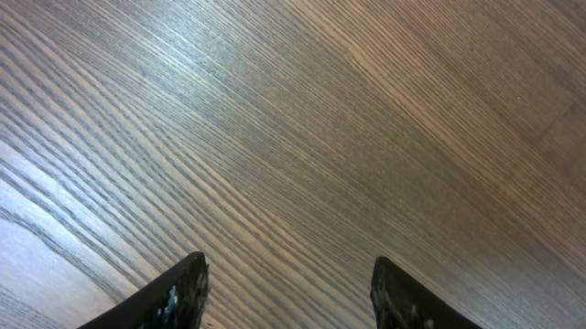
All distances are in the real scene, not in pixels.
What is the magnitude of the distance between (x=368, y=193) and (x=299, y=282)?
0.275 ft

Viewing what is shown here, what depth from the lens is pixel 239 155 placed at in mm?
210

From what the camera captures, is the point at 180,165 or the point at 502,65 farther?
the point at 502,65

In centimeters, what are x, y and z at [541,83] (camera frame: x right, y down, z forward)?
(19.6, -6.5, 23.2)

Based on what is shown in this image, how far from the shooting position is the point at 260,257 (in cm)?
21.6

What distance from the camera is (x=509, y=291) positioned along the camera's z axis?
0.239 m

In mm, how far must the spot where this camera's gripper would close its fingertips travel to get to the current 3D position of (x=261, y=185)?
121

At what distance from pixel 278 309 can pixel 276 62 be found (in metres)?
0.180

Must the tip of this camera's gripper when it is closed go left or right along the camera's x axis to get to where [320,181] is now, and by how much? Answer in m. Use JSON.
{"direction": "right", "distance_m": 0.020}

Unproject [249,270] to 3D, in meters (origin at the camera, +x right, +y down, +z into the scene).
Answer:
(-0.032, 0.076, 0.215)

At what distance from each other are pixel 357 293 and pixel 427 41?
19.7 cm

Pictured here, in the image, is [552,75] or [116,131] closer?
[116,131]

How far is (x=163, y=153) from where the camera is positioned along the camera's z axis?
0.671ft

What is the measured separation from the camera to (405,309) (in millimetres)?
70

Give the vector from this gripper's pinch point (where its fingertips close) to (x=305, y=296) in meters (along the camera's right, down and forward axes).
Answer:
(0.010, 0.064, 0.126)

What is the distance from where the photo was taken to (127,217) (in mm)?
204

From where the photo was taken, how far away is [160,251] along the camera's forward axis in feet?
0.682

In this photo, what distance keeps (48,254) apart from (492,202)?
1.074 ft

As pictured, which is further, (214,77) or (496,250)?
(496,250)

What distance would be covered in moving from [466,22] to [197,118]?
0.213 m

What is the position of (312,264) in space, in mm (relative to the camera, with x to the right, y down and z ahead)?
(14, 74, 220)

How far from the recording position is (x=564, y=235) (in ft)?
0.793

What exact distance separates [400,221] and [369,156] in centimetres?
5.6

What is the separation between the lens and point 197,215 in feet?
0.687

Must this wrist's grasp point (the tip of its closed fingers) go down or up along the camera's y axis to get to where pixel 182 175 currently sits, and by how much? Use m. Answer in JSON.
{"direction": "up", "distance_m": 0.027}
